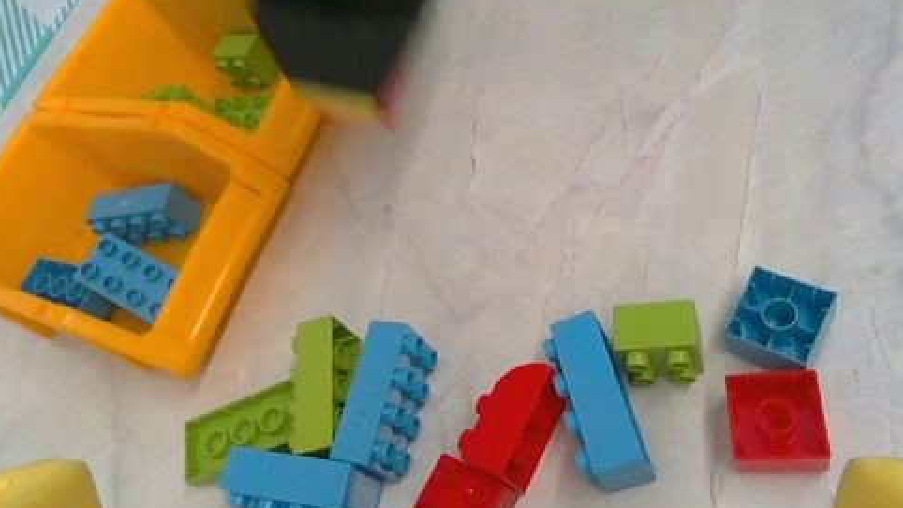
### If you kept only the pixel columns with index above width / 2, would the blue brick at (613, 458) still be visible?
yes

### If the screen darkens row by row starting at the bottom, which of the blue brick at (613, 458) or the lime green brick at (654, 336) goes dark first?
the blue brick

### If the gripper moved right, as seen from its wrist camera, would that carry it toward the blue brick at (613, 458)?
yes

### Seen through the back of a slide of this image, which side holds the lime green brick at (654, 336), left or right?
left

